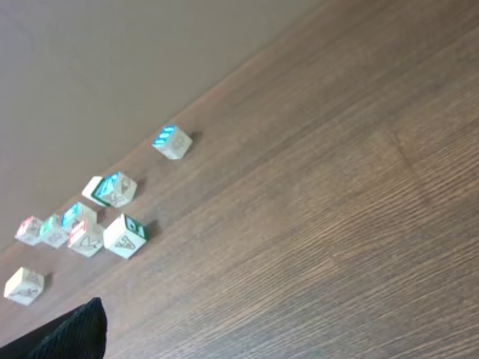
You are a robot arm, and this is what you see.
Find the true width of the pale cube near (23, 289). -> I'd estimate 4.1 cm.
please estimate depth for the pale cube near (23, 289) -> Maybe 48.3 cm.
